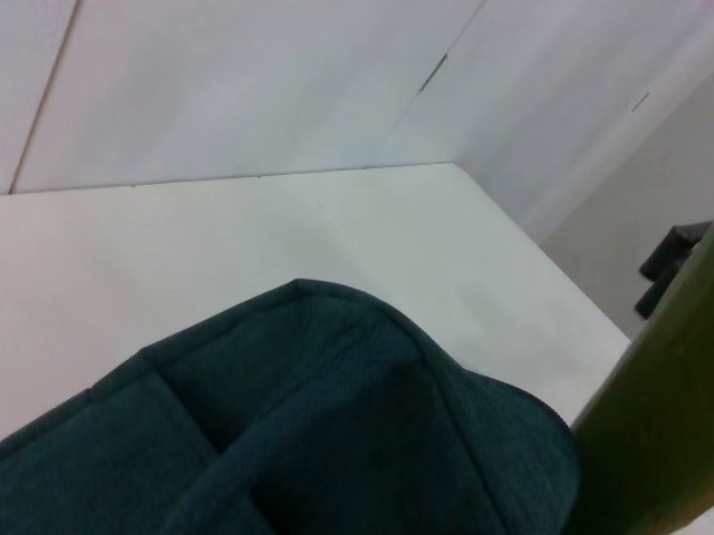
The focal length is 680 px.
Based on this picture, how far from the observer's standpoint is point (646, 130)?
149.0cm

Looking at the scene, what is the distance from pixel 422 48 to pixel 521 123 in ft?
1.204

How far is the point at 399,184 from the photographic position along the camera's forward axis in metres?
0.759

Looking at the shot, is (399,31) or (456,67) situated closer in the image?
(399,31)

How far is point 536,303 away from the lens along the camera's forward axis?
0.748 metres

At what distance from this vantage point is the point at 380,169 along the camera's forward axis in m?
0.756

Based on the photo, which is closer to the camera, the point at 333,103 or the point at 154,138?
the point at 154,138

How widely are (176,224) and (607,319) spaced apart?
551mm

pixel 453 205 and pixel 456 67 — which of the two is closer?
pixel 456 67

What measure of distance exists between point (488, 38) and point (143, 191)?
37.5 centimetres

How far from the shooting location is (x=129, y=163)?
481 millimetres

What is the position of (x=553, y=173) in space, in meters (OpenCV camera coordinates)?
(0.379, -0.182, 1.269)

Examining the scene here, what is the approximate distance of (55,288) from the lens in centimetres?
40.4

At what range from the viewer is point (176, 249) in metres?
0.486

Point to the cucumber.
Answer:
(657, 424)

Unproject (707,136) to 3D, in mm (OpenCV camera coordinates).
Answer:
(782, -295, 1500)

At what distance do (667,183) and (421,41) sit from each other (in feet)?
3.823

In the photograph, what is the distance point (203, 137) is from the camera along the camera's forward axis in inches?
20.13
